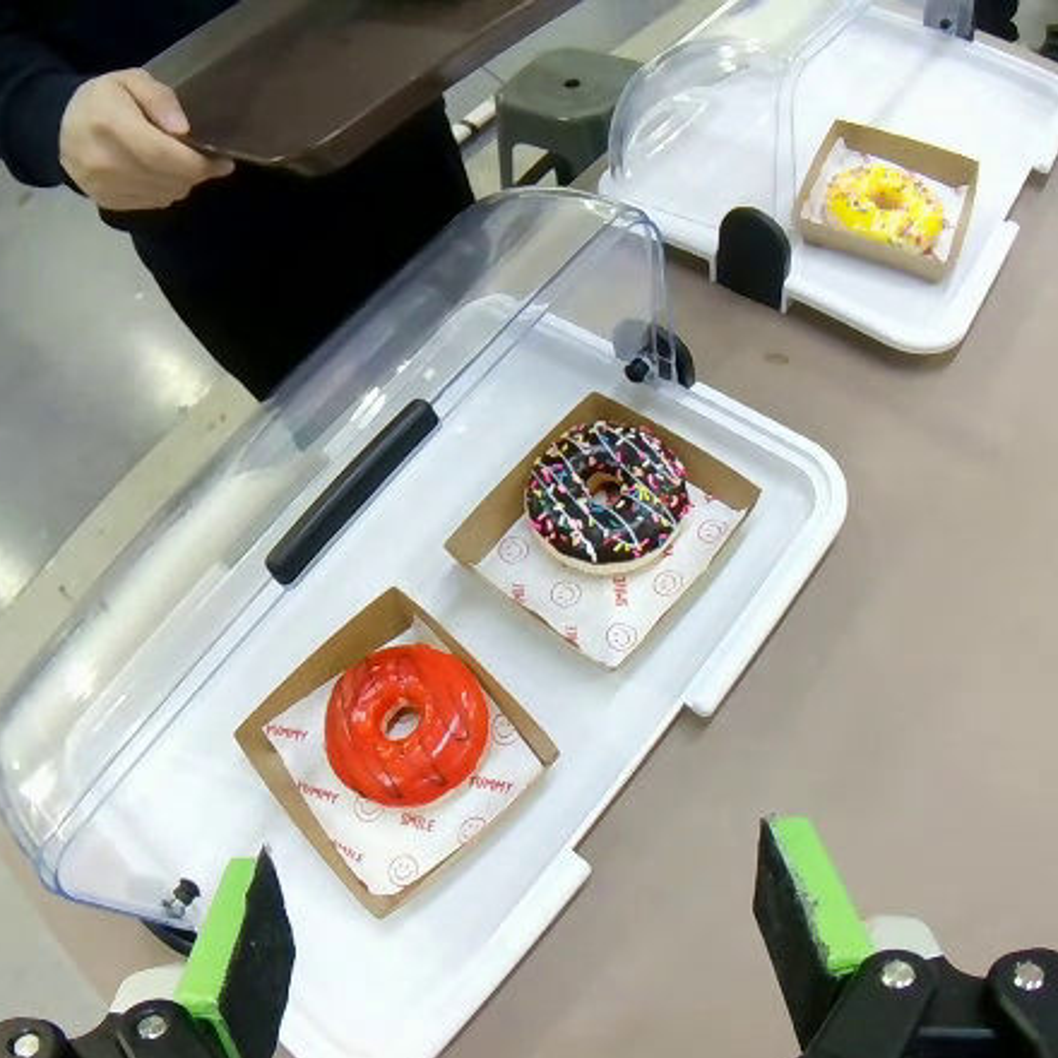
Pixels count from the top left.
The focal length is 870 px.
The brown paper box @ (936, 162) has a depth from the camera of 59.2 centimeters.
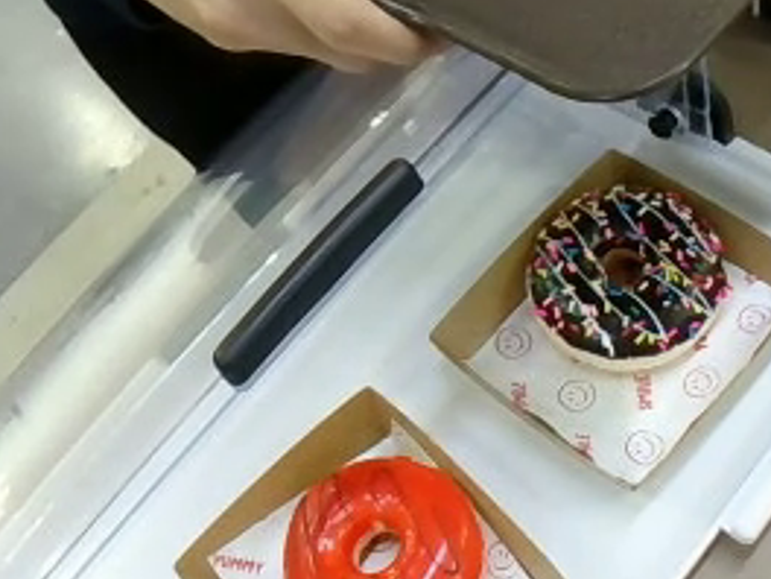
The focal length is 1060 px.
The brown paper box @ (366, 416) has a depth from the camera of 49.8 centimeters.
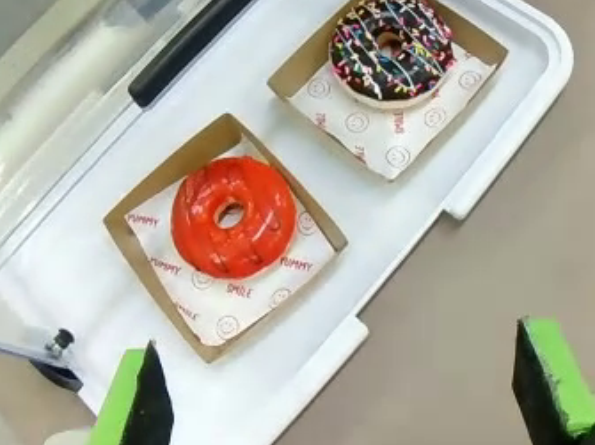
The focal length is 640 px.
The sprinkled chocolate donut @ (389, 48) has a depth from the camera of 50.9 centimeters.
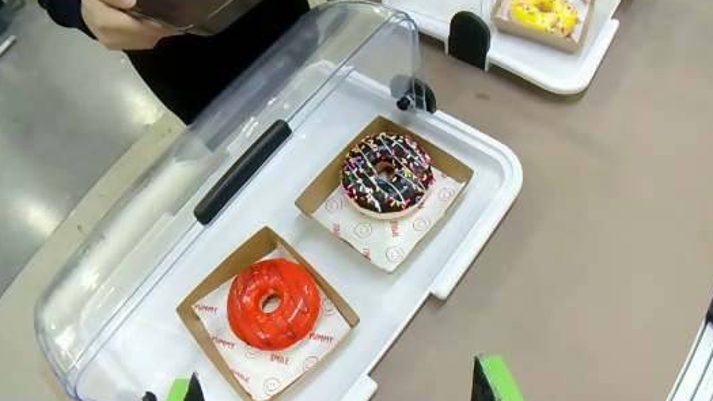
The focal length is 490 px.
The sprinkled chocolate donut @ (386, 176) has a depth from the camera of 49.7 centimeters.
